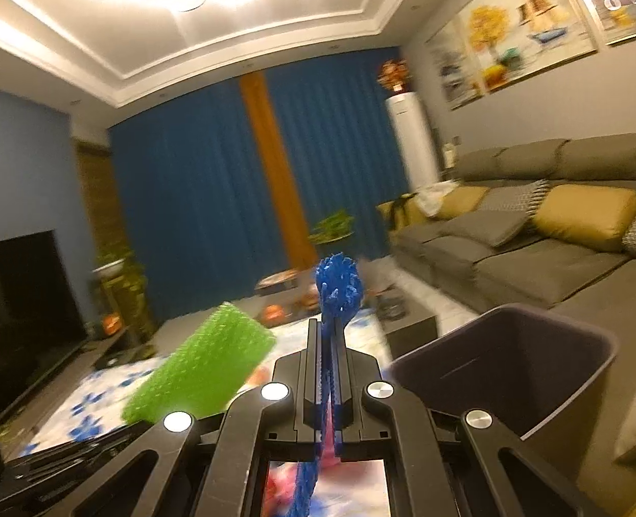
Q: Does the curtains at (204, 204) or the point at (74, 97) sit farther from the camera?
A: That would be the curtains at (204, 204).
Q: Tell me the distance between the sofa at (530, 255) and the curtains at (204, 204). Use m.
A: I get 3.09 m.
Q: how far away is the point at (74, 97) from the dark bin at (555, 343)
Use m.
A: 3.41 m
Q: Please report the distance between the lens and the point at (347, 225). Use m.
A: Around 1.61 m.
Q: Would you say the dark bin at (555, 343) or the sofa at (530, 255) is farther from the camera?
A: The sofa, I'd say.
